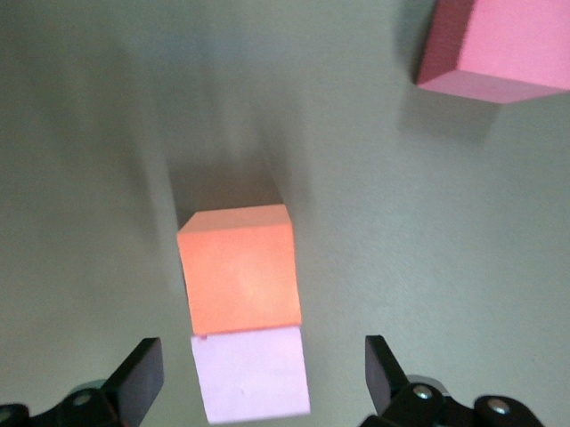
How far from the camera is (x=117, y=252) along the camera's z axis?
24.7cm

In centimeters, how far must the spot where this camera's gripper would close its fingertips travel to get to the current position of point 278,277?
3.4

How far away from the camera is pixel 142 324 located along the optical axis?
0.258 metres

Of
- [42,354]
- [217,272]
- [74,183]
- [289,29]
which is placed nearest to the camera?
[217,272]

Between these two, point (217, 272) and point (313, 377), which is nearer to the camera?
point (217, 272)

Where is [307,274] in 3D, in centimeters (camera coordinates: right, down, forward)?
(1.5, 4.3, 25.0)

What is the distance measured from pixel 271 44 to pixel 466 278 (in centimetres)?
21.2

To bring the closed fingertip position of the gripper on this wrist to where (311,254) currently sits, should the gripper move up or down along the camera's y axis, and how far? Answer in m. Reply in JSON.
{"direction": "up", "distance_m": 0.031}

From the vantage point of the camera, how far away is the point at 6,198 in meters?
0.239

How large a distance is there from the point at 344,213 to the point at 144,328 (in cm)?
17.2

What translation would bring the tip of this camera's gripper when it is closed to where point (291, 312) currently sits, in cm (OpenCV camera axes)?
(1.3, -0.6, 2.7)

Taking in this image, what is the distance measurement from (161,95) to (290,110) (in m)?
0.085

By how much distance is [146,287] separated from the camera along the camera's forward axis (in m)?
0.252

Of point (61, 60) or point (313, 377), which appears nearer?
point (61, 60)

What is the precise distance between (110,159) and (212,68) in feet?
0.304

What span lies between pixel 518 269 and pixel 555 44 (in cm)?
15.4

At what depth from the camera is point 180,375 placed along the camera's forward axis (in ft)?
0.877

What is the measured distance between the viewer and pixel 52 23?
21.7cm

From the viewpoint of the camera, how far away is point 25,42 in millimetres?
219

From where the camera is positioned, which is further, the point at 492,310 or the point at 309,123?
the point at 492,310

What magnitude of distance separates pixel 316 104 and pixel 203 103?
0.074m

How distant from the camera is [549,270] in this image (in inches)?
9.80

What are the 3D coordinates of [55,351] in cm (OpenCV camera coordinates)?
(-17.8, 10.6, 26.3)

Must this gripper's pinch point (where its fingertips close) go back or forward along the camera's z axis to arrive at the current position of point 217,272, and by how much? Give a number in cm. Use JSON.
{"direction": "forward", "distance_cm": 2.0}

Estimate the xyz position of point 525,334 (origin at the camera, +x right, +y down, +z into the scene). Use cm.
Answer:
(18.2, 9.1, 25.9)

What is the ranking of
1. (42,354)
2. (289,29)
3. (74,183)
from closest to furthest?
1. (289,29)
2. (74,183)
3. (42,354)

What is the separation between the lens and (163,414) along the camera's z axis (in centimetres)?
27.4
